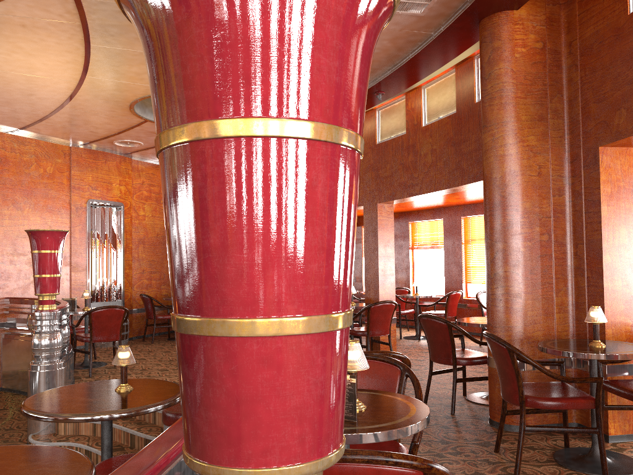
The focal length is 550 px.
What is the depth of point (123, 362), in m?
3.080
